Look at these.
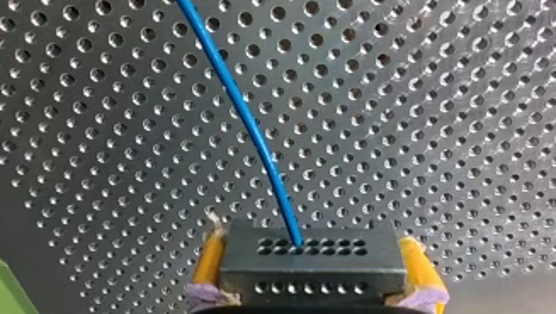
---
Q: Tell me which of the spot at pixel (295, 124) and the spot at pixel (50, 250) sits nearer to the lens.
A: spot at pixel (295, 124)
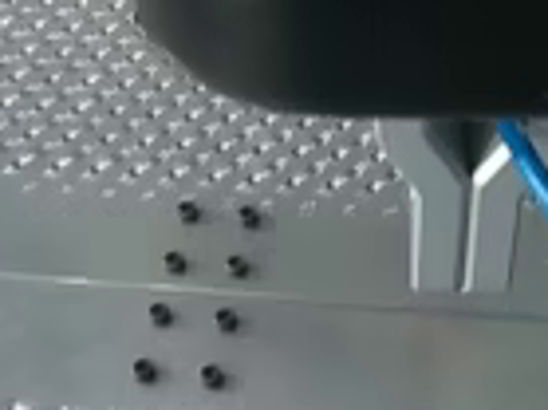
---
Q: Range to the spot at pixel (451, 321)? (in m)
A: 0.529
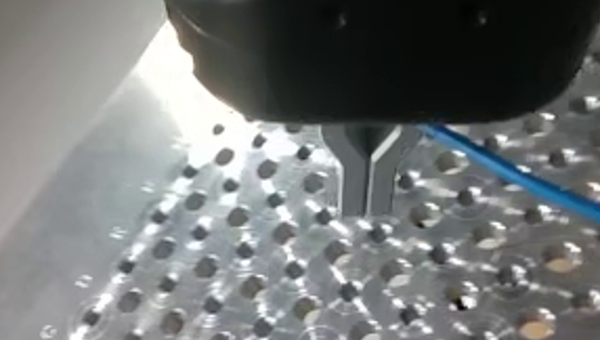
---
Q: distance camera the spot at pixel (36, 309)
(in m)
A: 0.225
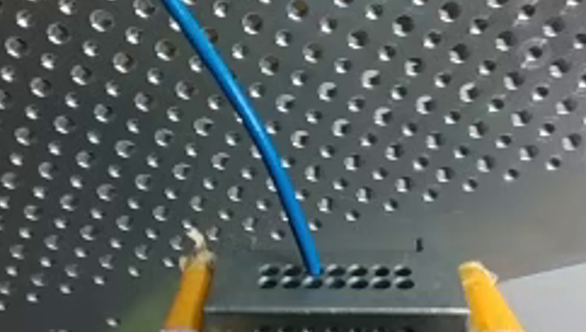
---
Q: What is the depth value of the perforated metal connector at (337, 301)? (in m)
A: 0.110
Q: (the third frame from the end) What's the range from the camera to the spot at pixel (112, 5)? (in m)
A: 0.688
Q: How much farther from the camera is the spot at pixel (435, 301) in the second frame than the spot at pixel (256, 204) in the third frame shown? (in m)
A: 0.320
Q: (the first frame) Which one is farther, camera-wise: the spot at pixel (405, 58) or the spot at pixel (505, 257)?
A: spot at pixel (505, 257)
